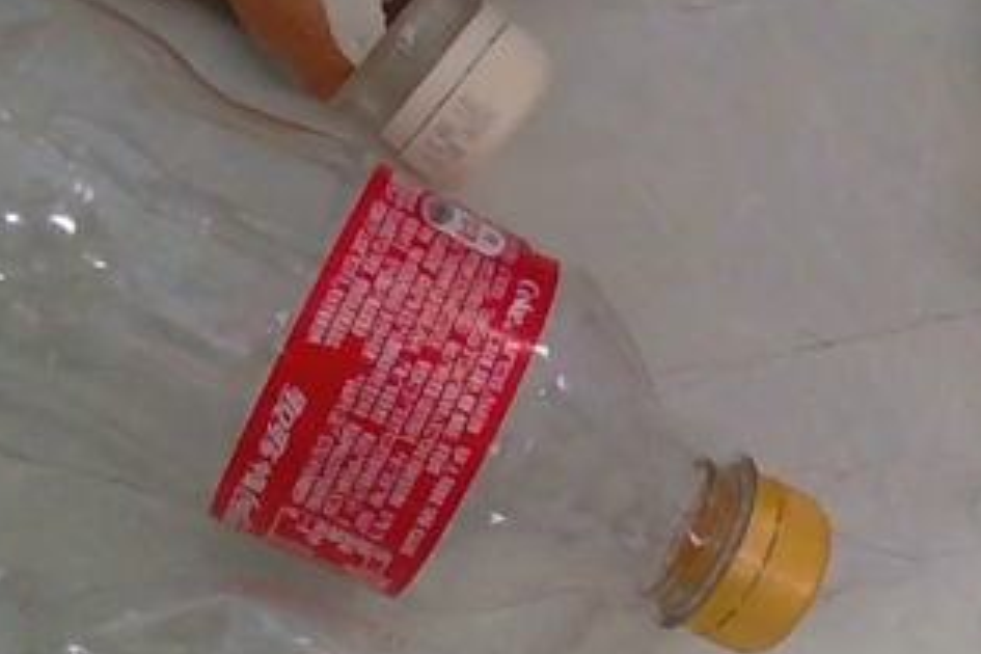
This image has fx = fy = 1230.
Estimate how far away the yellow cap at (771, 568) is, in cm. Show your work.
Real span ≈ 2.9 cm
Endpoints: (732, 648), (808, 495)
Apparent span = √((808 − 732)² + (648 − 495)²) = 171 px
Distance = focal length × real span / apparent span = 1230 × 2.9 / 171 = 20.9 cm
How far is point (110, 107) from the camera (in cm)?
16.4
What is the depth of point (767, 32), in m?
0.275
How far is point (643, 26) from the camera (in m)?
0.264
